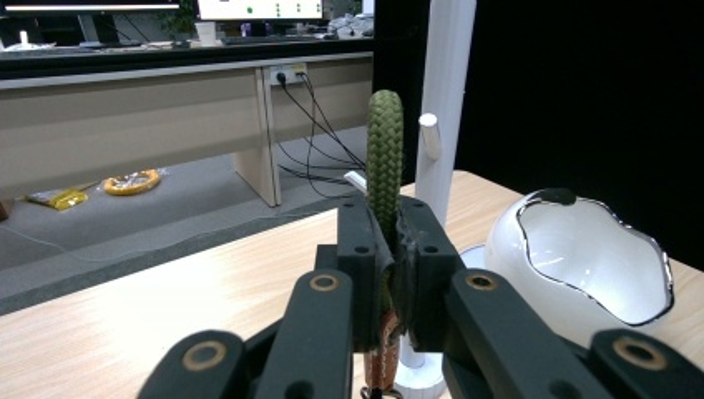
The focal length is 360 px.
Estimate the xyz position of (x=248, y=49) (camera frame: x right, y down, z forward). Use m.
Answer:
(-0.283, -0.411, 0.981)

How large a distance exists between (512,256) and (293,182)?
1.885 meters

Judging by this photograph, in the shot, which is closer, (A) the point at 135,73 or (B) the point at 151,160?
(A) the point at 135,73

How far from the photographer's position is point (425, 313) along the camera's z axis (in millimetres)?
81

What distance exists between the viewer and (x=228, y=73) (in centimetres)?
145.1

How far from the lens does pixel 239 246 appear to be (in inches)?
17.31

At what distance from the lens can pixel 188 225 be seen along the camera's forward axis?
5.576ft

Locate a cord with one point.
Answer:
(382, 158)

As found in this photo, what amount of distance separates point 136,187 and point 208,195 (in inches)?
16.56

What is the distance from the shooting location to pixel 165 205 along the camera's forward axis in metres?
1.873

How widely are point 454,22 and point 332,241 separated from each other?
32.1cm

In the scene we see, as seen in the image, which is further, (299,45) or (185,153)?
(185,153)

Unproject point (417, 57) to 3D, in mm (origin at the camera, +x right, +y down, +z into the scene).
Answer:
(234, -507, 1282)

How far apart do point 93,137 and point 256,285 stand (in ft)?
4.224

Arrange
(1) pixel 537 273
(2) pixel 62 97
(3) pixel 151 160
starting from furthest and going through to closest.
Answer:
(3) pixel 151 160 > (2) pixel 62 97 > (1) pixel 537 273

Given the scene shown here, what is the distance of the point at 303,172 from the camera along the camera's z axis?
2.159 meters

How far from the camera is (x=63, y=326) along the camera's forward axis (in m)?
0.329

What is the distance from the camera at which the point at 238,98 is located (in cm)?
151.8
